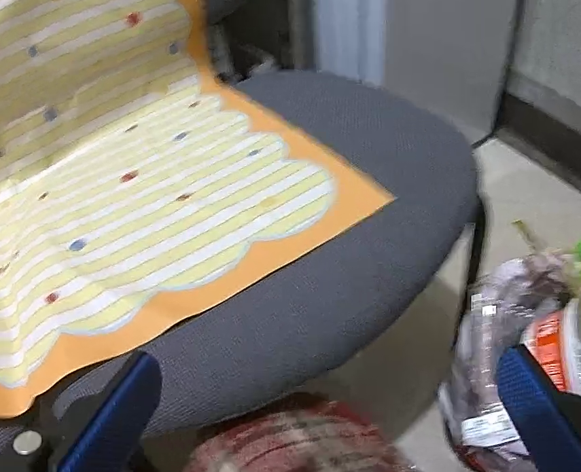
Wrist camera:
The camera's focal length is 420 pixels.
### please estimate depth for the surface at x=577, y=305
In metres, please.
About 0.361 metres.

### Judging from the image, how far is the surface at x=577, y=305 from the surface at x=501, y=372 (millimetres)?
About 357 millimetres.

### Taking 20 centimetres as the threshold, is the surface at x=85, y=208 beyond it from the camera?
Yes.

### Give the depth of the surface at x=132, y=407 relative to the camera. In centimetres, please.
About 9.0 centimetres.

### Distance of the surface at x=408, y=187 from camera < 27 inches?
Yes.

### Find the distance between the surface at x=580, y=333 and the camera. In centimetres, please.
About 38.5 centimetres.

